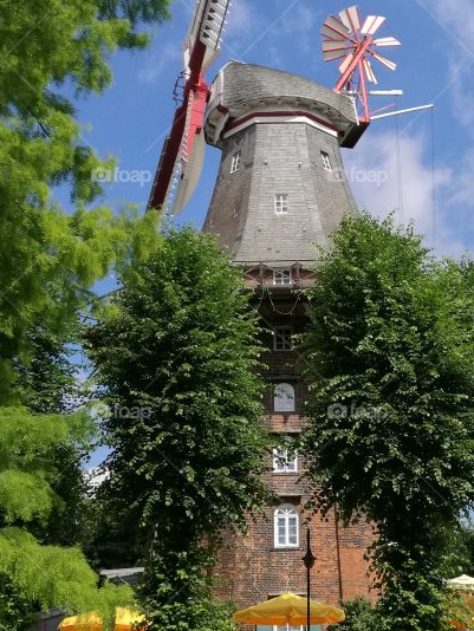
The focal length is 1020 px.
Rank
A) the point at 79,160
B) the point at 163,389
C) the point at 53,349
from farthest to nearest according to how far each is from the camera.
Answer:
the point at 163,389 > the point at 53,349 > the point at 79,160

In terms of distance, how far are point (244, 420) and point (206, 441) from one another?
3.91 ft

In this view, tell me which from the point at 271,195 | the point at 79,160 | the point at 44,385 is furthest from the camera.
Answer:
the point at 271,195

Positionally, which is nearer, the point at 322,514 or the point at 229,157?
the point at 322,514

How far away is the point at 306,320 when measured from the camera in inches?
1297

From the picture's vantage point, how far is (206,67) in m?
42.9

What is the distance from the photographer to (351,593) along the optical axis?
102 ft

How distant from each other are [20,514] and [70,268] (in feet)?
10.2

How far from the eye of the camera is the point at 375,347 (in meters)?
24.4

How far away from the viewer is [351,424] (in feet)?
79.5

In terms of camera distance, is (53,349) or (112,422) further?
(112,422)

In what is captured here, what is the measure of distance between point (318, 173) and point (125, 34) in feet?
84.9

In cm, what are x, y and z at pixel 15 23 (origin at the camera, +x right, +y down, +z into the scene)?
(-252, -337, 1218)

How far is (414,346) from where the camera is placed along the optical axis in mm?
24346

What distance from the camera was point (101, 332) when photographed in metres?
26.3

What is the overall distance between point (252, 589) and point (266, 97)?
2042cm

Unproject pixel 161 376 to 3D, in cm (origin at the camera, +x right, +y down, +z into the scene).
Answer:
(-182, 150, 2526)

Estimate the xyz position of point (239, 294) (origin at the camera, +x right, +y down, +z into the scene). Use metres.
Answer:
(0.09, -0.55, 27.77)

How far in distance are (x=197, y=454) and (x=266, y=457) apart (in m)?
5.17

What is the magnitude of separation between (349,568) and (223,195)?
17.1m

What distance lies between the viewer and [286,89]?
1676 inches

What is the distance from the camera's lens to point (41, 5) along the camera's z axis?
1219cm
